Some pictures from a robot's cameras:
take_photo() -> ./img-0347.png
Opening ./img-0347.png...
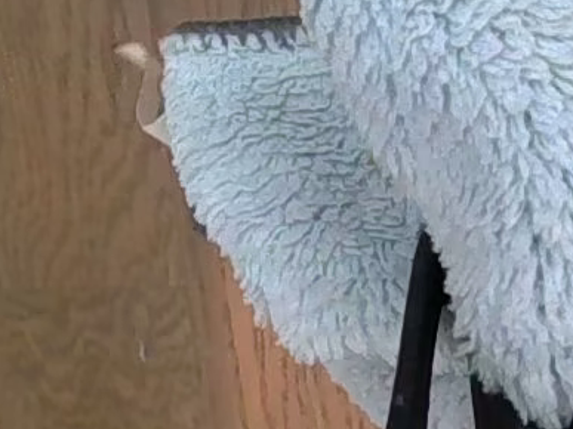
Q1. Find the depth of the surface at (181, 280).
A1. 0.522 m

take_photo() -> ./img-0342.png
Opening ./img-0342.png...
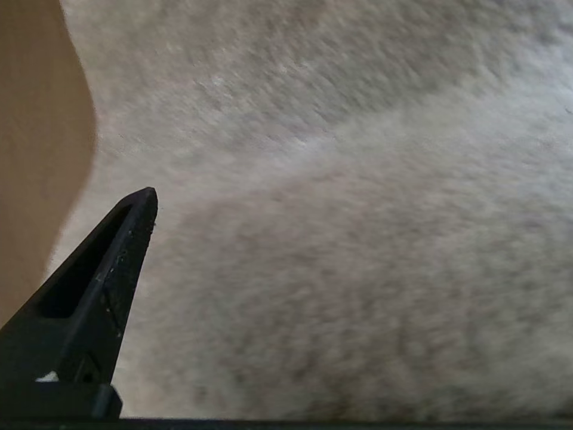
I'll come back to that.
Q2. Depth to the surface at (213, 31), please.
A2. 0.197 m

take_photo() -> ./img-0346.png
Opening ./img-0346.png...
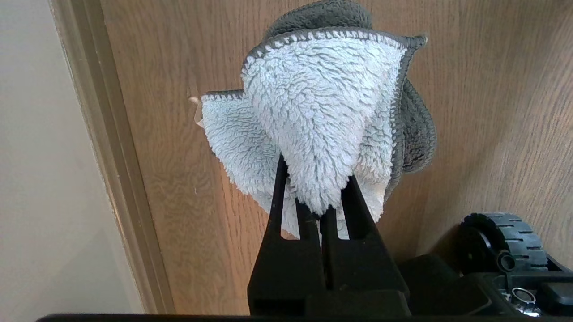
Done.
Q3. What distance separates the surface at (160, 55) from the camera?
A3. 0.420 m

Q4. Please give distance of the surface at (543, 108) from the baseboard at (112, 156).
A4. 0.677 m

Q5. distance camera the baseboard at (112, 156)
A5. 0.449 m

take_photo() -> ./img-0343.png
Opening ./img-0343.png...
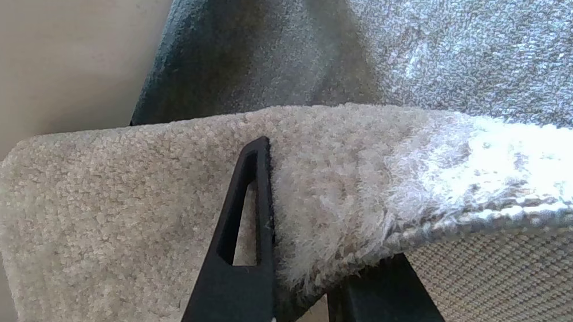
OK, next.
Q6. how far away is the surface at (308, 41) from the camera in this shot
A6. 0.364 m

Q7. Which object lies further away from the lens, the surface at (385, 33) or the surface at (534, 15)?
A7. the surface at (385, 33)

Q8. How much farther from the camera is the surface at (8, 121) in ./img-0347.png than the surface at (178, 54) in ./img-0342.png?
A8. 0.291 m

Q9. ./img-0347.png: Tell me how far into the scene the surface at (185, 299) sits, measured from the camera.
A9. 0.526 m

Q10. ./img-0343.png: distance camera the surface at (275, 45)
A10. 0.390 m

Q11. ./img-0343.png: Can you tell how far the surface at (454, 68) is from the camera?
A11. 0.287 m

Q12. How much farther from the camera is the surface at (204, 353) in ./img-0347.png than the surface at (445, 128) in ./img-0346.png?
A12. 0.074 m

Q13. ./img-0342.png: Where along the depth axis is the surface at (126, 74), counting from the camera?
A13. 0.229 m

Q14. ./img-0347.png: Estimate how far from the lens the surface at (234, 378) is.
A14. 0.541 m

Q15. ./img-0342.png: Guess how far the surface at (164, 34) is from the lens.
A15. 0.213 m

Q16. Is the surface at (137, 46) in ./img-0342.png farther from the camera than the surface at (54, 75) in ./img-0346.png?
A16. no

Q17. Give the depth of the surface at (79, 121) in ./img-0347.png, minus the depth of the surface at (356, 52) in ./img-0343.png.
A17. 0.161 m

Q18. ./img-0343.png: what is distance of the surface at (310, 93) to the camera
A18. 0.363 m

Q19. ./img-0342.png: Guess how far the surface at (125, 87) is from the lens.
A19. 0.230 m

